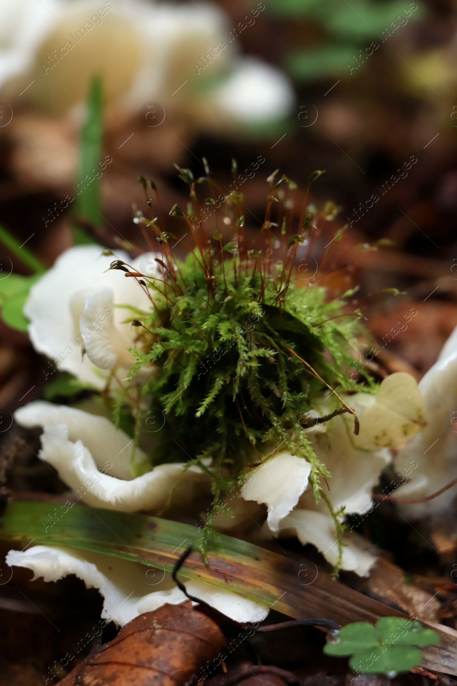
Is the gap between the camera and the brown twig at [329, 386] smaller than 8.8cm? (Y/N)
N
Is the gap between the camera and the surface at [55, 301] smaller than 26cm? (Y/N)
Y
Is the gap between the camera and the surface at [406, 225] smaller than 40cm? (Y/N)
Y
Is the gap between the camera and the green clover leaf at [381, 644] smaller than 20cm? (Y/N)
Y
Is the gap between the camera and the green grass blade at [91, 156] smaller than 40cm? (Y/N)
Y
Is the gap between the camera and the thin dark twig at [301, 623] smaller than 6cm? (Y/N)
N
